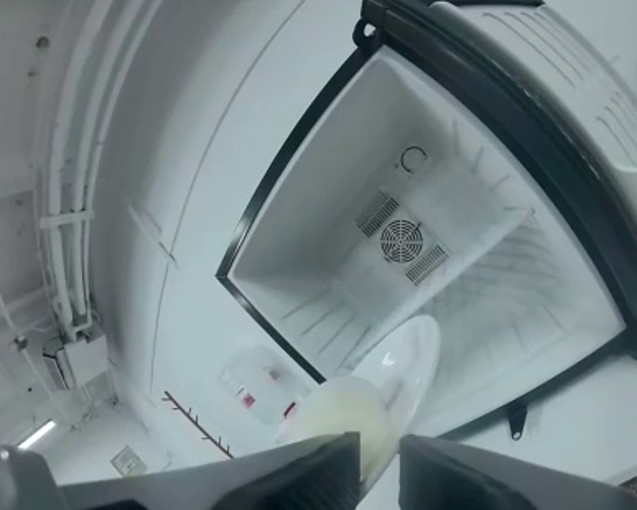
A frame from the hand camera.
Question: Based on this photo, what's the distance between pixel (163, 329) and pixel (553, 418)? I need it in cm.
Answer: 240.7 centimeters.

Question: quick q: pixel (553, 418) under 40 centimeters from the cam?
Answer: Yes.

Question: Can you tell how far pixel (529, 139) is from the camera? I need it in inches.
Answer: 6.3 inches.

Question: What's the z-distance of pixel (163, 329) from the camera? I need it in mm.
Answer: 1942 millimeters.

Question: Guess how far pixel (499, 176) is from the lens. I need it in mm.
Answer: 245 millimeters.

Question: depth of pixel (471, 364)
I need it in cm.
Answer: 34.3 centimeters.

